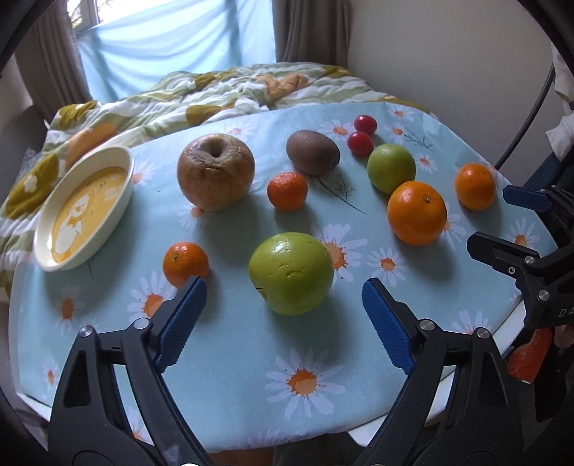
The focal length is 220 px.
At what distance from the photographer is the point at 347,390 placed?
0.371 feet

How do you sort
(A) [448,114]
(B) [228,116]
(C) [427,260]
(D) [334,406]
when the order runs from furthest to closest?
(A) [448,114] → (B) [228,116] → (C) [427,260] → (D) [334,406]

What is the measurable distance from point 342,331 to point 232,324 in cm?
8.0

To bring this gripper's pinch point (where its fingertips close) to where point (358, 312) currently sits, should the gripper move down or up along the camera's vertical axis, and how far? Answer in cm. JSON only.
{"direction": "down", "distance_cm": 3.5}

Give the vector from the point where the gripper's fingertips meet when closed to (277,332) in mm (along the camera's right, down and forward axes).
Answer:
(-6, 46, 12)

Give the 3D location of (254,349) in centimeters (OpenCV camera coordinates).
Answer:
(-2.2, 9.2, 13.5)

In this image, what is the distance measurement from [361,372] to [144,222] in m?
0.24

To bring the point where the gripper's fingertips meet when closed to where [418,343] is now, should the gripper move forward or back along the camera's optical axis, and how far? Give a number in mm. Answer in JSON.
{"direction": "back", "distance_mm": 70}

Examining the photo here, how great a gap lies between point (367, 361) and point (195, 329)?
5.04 inches

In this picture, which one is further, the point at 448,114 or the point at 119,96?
the point at 119,96

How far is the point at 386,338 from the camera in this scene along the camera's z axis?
0.08 meters

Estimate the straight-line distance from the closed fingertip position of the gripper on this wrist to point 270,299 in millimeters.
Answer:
17

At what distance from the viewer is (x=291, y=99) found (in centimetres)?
75.8

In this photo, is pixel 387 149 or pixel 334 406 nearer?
pixel 334 406

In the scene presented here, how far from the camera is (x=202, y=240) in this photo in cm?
18.9

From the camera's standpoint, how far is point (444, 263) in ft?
0.55

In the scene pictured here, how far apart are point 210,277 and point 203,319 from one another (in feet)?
0.12

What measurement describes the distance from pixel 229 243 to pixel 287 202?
0.06 meters

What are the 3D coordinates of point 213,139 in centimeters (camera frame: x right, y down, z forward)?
(-6.3, -7.0, 18.0)

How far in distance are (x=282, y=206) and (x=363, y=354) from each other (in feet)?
0.45

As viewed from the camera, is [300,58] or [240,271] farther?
[300,58]

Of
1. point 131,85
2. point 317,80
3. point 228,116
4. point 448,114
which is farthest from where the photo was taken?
point 131,85

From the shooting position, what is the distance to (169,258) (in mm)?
145

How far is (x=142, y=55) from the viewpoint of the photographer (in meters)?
0.89

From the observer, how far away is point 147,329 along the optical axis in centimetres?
6.1

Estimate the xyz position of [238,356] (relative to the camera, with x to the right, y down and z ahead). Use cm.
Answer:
(-3.3, 9.7, 13.1)

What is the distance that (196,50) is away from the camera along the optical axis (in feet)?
3.35
